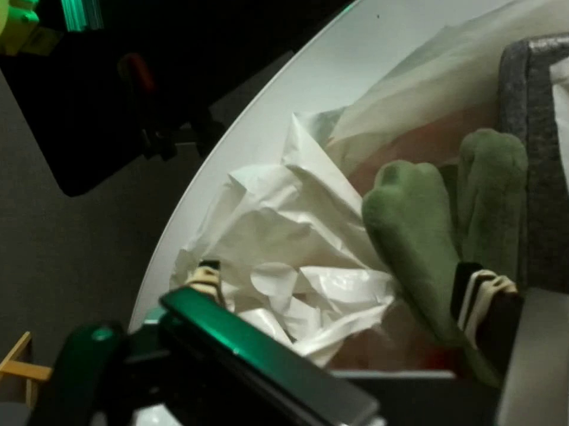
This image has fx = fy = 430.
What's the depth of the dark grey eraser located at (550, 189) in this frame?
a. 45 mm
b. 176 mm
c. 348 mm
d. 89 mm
b
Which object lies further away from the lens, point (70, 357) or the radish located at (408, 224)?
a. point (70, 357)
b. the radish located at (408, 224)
b
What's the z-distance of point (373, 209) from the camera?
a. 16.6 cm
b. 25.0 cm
a
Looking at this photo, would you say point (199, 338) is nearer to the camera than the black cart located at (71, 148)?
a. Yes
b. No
a
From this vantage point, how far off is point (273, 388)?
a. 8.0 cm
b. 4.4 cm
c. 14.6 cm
a
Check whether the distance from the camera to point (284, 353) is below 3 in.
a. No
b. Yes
a
